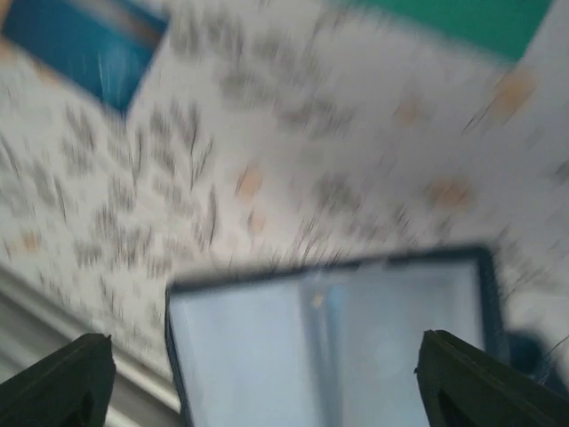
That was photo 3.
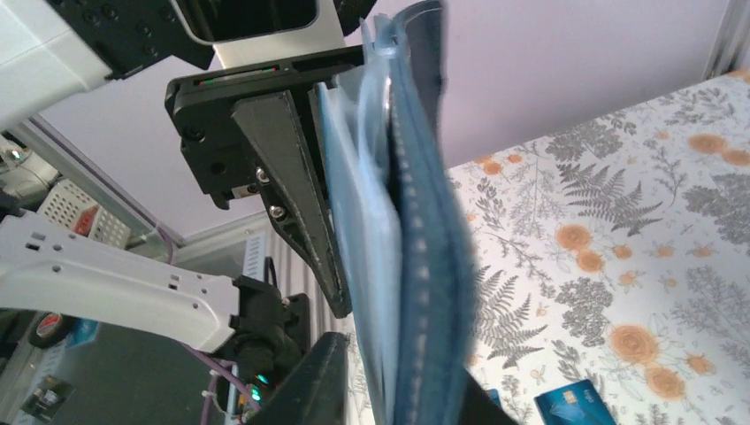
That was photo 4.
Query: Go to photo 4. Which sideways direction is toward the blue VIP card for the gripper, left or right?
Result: right
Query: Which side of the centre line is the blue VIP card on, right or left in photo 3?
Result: left
